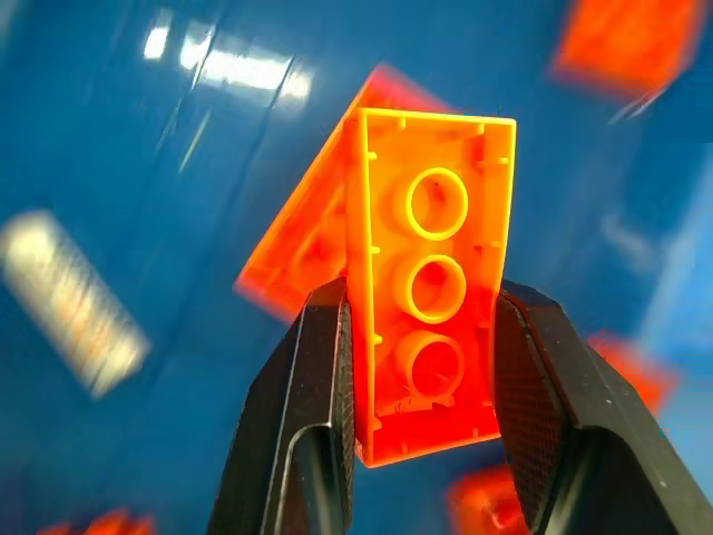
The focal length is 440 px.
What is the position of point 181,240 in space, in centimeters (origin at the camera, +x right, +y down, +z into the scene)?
(-4.8, -0.8, 12.3)

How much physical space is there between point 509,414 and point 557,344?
1.7 cm

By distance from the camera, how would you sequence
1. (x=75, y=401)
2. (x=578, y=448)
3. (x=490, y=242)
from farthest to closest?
(x=75, y=401) → (x=490, y=242) → (x=578, y=448)

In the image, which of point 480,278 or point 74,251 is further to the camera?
point 74,251

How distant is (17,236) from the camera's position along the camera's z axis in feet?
0.39

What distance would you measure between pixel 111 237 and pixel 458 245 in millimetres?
95

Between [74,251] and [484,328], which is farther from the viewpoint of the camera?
[74,251]

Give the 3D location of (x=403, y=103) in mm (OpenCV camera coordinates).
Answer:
(16, -49, 132)

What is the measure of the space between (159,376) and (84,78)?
87 millimetres

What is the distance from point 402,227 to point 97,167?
3.62 inches

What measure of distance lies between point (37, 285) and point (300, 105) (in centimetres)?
8.9

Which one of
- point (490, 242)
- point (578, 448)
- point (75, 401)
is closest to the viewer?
point (578, 448)

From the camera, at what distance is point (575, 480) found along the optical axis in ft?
0.20

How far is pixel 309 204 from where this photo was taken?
123 millimetres

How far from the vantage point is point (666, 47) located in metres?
0.14

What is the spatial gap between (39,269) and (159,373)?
0.144ft

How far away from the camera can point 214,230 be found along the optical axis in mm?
124

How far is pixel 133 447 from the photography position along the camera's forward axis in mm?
119

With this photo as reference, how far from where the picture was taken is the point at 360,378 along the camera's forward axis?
0.275 ft

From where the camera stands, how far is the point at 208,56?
0.13 metres

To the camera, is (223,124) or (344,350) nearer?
(344,350)

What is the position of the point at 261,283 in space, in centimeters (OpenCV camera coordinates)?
(-2.5, 0.5, 12.4)

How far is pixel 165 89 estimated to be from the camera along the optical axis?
0.13 m
